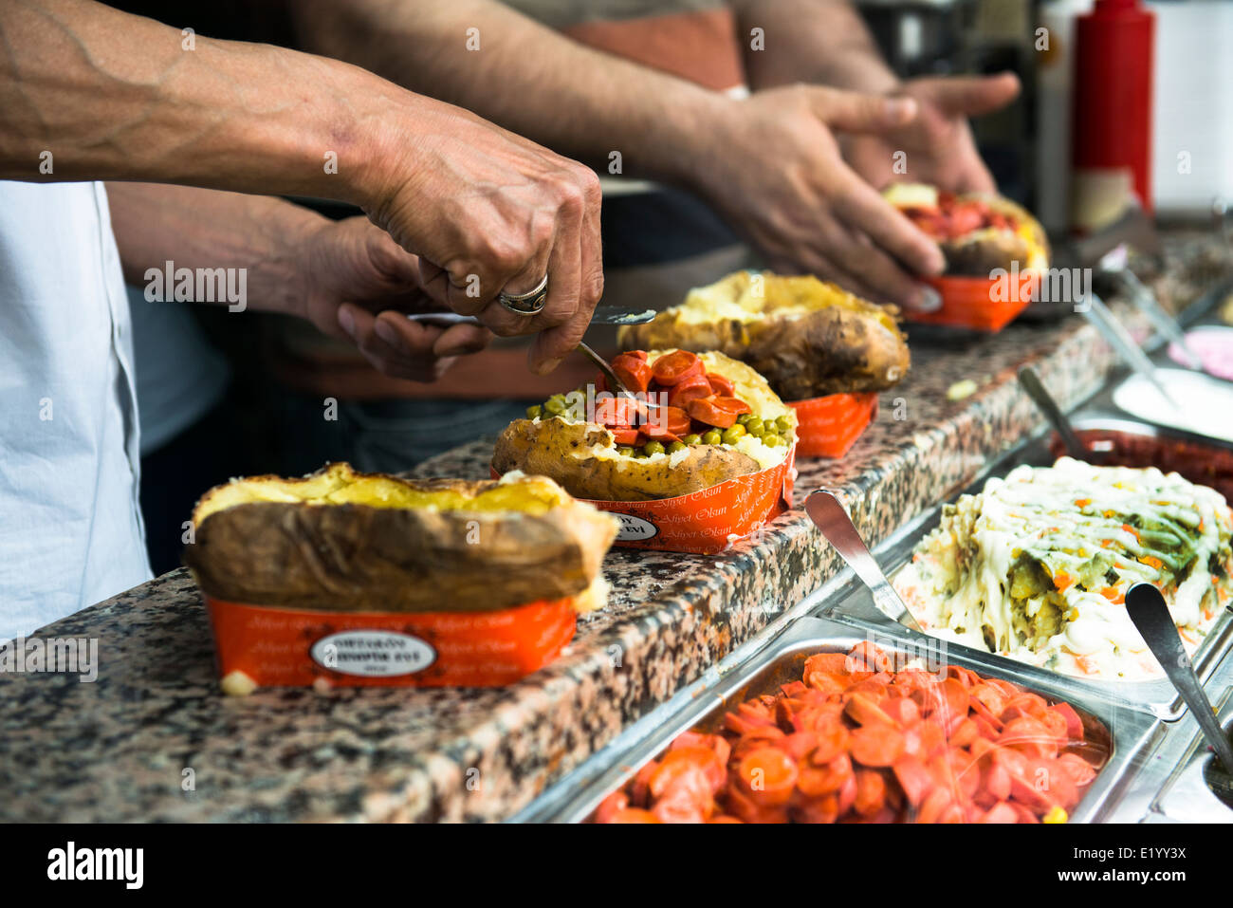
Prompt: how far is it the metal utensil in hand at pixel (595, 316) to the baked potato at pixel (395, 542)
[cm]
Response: 23.5 cm

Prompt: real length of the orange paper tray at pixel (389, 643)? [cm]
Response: 14.9 cm

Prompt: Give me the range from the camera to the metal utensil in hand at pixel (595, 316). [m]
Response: 0.888 m

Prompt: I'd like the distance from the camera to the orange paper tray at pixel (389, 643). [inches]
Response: 28.1 in

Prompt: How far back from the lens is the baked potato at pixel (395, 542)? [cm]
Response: 69.4 cm

